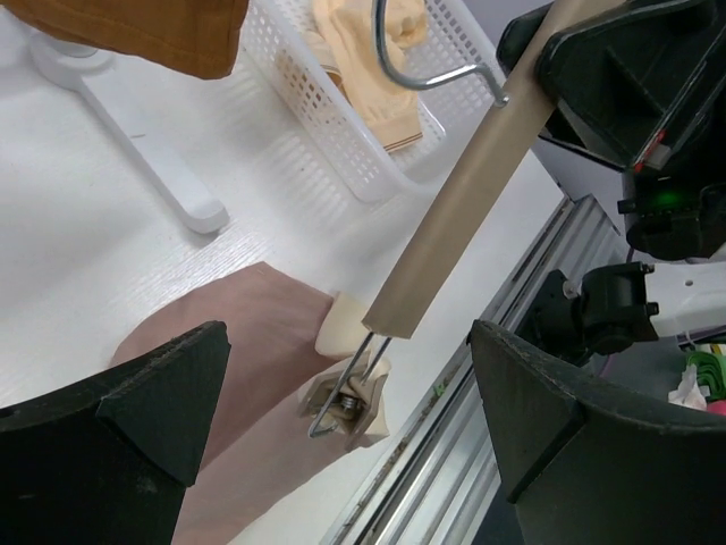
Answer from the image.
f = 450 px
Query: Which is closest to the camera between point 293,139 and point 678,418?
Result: That's point 678,418.
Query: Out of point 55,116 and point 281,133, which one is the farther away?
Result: Looks like point 281,133.
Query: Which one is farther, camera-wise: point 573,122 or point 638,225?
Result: I think point 638,225.
